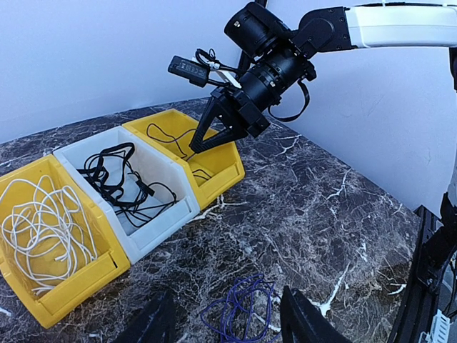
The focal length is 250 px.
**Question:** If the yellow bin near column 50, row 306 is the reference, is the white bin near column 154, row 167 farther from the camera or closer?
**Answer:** Farther.

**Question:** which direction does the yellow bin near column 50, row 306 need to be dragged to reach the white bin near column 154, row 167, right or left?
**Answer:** Right.

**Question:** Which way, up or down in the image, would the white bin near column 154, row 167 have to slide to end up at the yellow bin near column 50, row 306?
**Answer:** Down.

